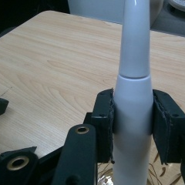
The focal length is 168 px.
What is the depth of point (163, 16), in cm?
162.3
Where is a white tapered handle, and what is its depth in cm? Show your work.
Location: (133, 89)
Edge pixels: (113, 92), (152, 92)
Span in pixels = 152 − 113 = 39 px
True span ≈ 2.1 cm
Distance from the camera = focal length × true span / span in pixels = 168 × 2.1 / 39 = 9.0 cm
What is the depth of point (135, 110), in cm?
8.8
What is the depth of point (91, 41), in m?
0.36
